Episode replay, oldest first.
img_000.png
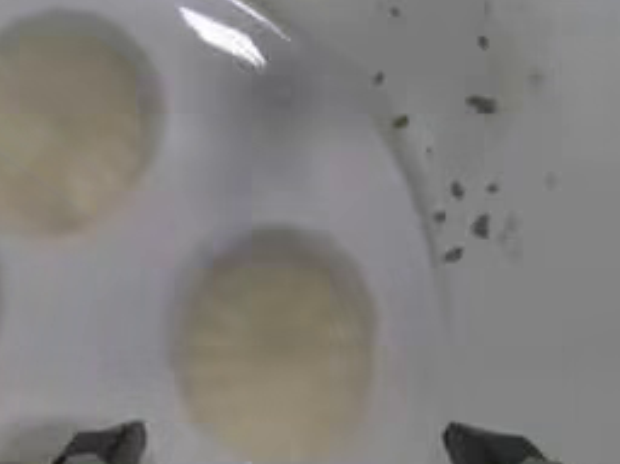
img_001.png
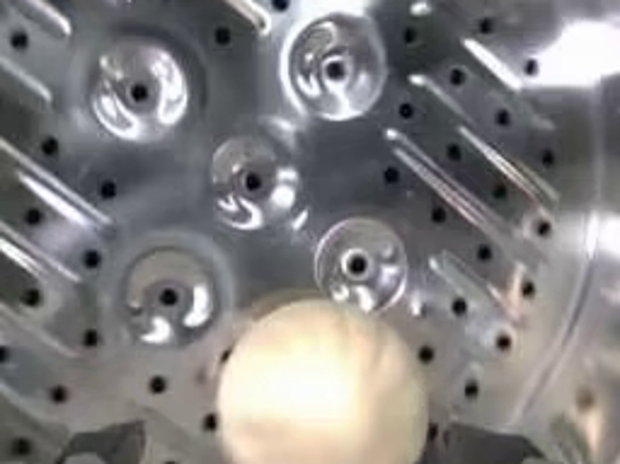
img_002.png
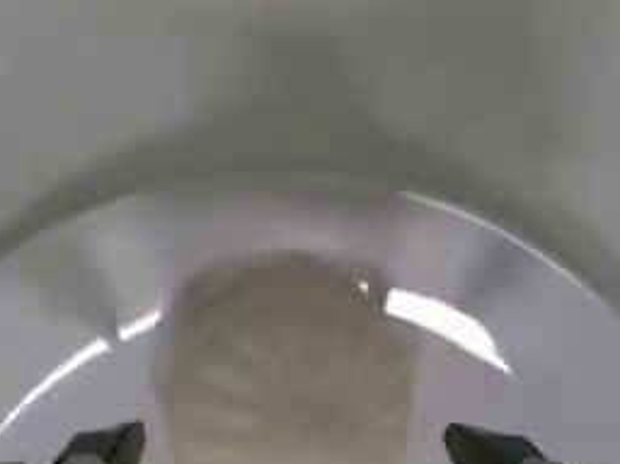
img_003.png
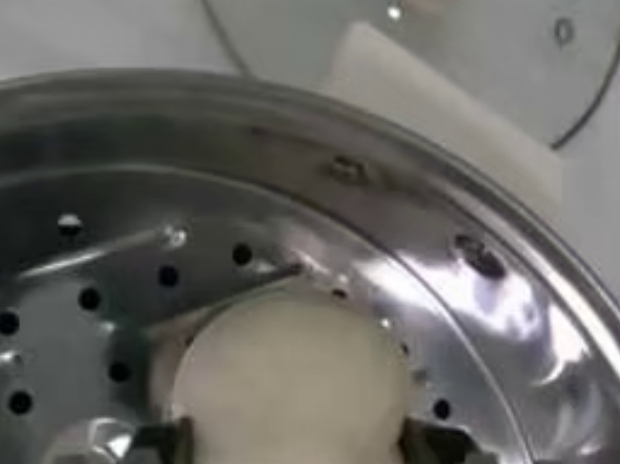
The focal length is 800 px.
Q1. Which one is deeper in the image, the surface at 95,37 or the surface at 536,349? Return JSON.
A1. {"estimate": "surface at 95,37"}

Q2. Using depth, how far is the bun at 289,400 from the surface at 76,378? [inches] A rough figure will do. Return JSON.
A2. {"estimate_in": 3}

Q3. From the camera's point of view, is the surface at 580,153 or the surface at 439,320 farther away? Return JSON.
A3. {"estimate": "surface at 580,153"}

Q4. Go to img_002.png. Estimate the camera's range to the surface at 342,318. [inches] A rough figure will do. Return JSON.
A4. {"estimate_in": 10}

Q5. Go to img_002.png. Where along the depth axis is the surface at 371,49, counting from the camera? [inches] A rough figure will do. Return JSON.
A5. {"estimate_in": 11}

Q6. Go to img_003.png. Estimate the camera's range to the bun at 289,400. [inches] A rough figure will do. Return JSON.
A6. {"estimate_in": 9}

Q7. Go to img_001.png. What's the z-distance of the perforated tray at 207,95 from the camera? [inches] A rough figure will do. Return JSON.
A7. {"estimate_in": 12}

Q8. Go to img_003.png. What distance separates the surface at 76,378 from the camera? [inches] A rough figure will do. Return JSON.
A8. {"estimate_in": 10}

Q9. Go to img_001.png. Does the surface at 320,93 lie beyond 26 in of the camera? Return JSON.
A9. {"estimate": false}

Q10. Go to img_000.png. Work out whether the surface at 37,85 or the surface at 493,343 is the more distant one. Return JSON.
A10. {"estimate": "surface at 493,343"}

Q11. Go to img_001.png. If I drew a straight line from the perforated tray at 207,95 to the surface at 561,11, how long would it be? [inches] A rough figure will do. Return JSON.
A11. {"estimate_in": 5}

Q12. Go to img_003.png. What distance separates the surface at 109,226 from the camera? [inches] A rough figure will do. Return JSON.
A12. {"estimate_in": 10}

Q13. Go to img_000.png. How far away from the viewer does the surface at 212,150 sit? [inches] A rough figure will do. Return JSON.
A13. {"estimate_in": 13}

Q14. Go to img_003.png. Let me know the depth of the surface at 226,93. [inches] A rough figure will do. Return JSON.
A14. {"estimate_in": 9}

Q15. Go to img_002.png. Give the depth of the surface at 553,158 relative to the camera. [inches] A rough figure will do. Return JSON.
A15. {"estimate_in": 12}

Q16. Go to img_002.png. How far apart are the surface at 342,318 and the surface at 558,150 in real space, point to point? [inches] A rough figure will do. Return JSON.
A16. {"estimate_in": 4}

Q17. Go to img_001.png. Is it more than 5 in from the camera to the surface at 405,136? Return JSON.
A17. {"estimate": true}

